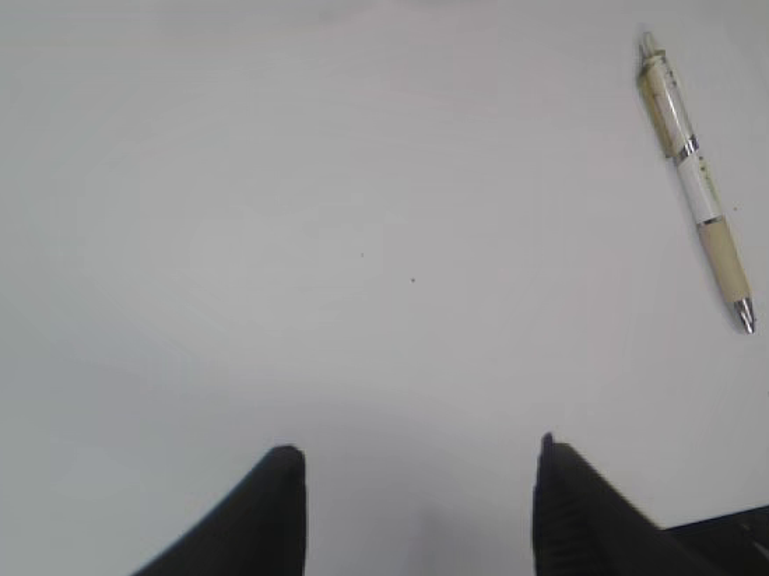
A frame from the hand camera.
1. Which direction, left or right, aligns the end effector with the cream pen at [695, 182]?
Right.
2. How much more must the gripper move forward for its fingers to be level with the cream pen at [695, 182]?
22.0 cm.
